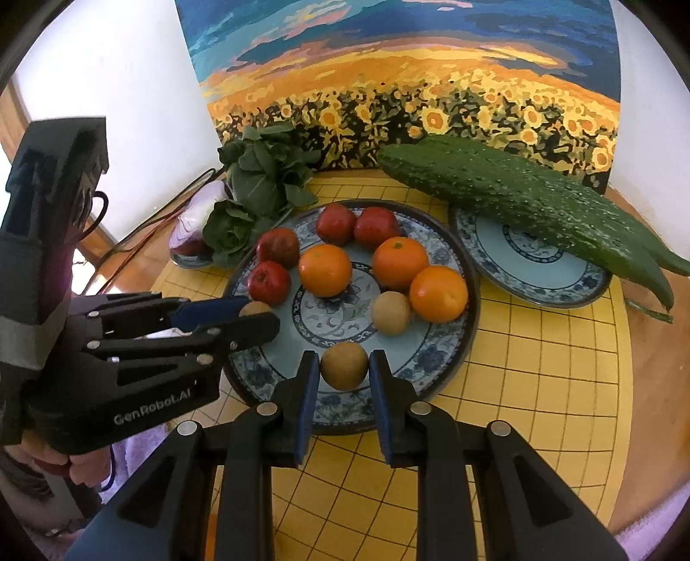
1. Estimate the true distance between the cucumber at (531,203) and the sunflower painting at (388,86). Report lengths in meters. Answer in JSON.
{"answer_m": 0.174}
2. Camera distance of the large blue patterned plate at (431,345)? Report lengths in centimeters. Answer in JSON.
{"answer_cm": 14.2}
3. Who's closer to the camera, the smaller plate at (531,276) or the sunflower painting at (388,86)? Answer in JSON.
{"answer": "smaller plate"}
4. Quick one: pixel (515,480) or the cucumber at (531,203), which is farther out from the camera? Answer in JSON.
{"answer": "cucumber at (531,203)"}
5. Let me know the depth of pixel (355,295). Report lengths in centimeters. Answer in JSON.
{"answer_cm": 17.7}
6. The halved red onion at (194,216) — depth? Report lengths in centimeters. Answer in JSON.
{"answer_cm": 21.5}
